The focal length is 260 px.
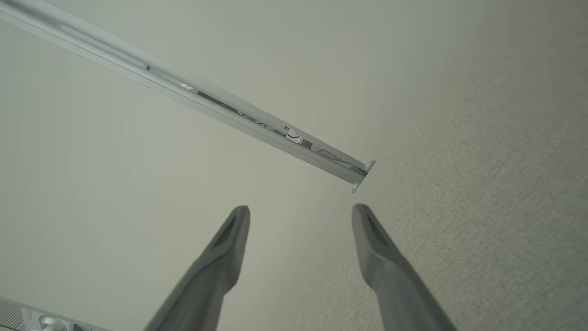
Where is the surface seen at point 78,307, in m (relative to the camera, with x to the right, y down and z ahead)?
(-0.821, 0.539, 0.904)

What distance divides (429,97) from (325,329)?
35.2 cm

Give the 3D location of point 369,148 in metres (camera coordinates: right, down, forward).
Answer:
(0.214, -0.049, 0.729)

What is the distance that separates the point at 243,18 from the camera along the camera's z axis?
0.611m

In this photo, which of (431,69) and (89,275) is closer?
(431,69)

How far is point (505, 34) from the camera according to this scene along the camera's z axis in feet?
0.936

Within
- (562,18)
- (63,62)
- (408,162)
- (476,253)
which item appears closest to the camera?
(476,253)

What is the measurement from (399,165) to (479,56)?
0.158 m

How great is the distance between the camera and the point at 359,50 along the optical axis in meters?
0.633

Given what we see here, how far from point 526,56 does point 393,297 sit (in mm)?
295

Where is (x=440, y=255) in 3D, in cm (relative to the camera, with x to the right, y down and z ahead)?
(13.0, 8.0, 21.6)

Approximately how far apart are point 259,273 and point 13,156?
804 millimetres

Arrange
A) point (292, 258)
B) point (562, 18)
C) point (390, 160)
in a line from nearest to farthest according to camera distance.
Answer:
point (562, 18) → point (390, 160) → point (292, 258)

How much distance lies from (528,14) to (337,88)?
1.399 ft

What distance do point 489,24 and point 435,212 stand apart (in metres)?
0.262

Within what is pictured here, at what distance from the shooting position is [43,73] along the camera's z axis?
2.092 ft

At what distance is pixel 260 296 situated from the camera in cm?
89.9

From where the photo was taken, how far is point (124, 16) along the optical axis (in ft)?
1.974

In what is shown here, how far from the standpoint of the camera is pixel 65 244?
0.812 m

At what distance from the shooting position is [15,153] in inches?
27.79

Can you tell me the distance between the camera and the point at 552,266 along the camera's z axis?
0.141 metres

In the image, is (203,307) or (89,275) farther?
(89,275)

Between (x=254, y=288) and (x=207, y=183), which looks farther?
(x=254, y=288)
